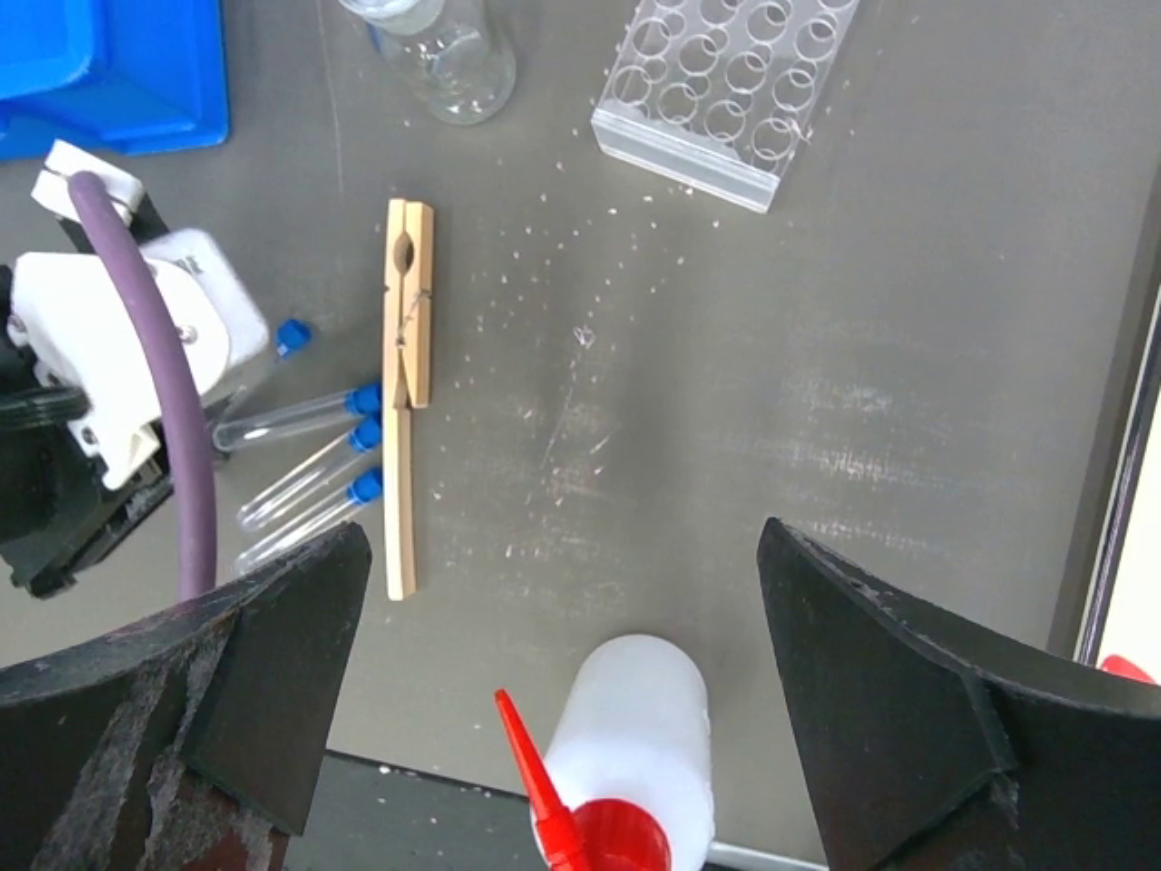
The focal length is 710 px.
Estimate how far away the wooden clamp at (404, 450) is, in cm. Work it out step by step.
Actual size ~ 17.5 cm
Edge pixels: (402, 599), (410, 202)
Apparent size = sqrt((410 - 402)**2 + (599 - 202)**2) = 397 px
Distance = focal length * actual size / apparent size = 710 * 17.5 / 397 = 31.3 cm
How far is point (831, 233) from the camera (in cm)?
29.3
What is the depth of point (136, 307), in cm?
16.8
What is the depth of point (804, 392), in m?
0.299
